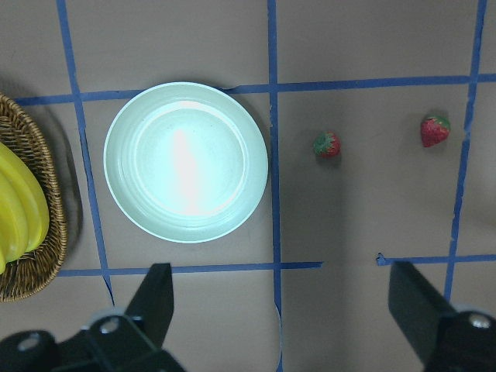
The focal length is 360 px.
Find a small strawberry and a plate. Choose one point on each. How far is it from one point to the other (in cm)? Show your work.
Small strawberry: pixel (435, 128), depth: about 42.1 cm
Plate: pixel (184, 151), depth: about 44.9 cm
Gap across the image: about 29.7 cm
Depth gap = 44.9 - 42.1 = 2.8 cm
Total distance = sqrt(gap across the image^2 + depth gap^2) = sqrt(29.7^2 + 2.8^2) = 29.8 cm
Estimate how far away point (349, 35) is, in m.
0.416
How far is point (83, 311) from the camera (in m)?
0.523
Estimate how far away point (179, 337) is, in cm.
53.5
